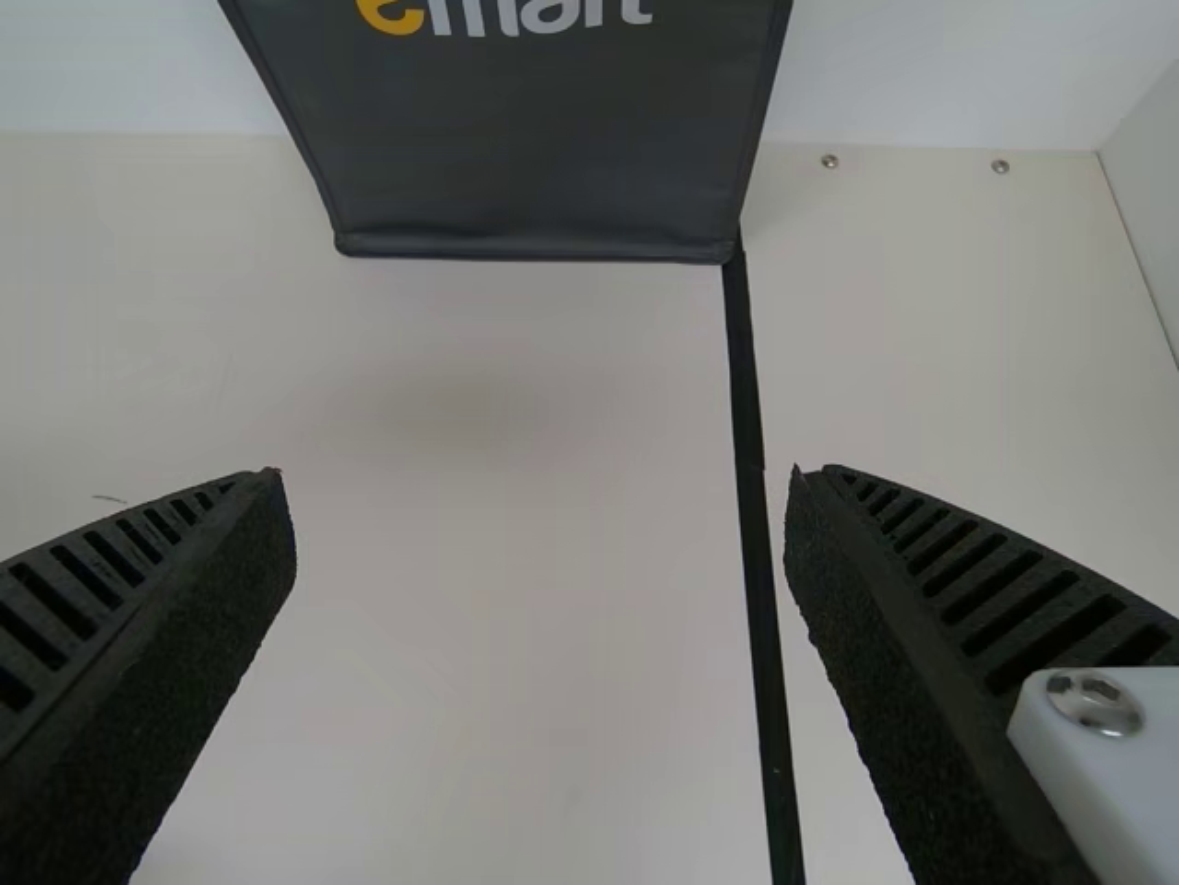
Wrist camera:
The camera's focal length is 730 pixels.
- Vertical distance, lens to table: 0.432 m.
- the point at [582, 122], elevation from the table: 0.122 m.
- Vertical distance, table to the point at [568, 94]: 0.143 m.
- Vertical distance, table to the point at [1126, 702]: 0.368 m.
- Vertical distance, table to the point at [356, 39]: 0.179 m.
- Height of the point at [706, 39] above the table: 0.176 m.
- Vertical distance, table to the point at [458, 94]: 0.143 m.
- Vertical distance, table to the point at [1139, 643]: 0.359 m.
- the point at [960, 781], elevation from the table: 0.362 m.
